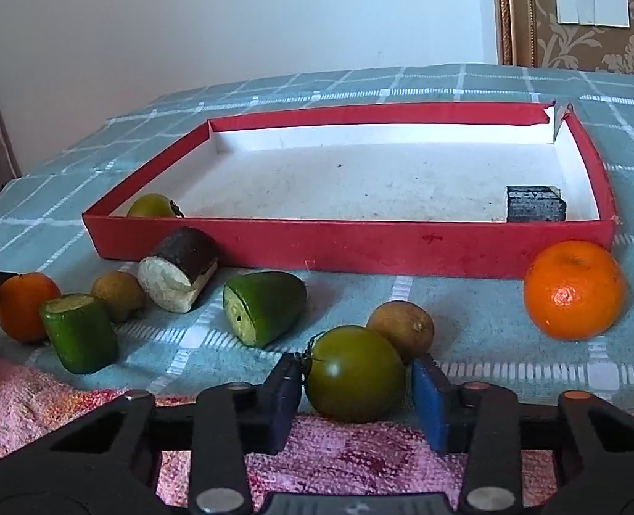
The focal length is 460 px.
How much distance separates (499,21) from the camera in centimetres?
74.9

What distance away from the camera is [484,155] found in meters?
0.33

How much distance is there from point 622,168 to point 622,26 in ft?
2.33

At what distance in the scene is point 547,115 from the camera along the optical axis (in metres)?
0.33

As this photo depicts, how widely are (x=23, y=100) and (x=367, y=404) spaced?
121.4cm

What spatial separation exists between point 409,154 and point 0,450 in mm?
333

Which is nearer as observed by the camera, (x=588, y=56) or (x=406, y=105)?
(x=406, y=105)

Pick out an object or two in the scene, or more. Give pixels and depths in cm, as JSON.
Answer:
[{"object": "pink towel", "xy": [21, 398], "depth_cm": 16.8}, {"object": "green tomato", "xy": [354, 376], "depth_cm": 14.6}, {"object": "dark block", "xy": [536, 205], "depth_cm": 20.2}, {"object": "red tray", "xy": [347, 248], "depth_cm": 22.6}]

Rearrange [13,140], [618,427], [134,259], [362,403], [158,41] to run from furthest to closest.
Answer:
[13,140] > [158,41] > [134,259] > [362,403] > [618,427]

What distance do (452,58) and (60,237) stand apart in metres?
0.83

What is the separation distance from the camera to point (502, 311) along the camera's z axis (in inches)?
7.66

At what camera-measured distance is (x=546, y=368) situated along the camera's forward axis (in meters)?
0.16

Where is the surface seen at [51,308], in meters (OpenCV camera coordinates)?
(-0.129, 0.024, 0.196)

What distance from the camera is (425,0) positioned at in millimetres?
821

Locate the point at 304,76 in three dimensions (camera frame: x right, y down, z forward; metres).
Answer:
(-0.024, -0.292, 0.709)

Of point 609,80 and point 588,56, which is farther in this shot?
point 588,56

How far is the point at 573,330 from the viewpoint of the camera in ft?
0.53

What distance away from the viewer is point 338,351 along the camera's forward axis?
15.0 cm
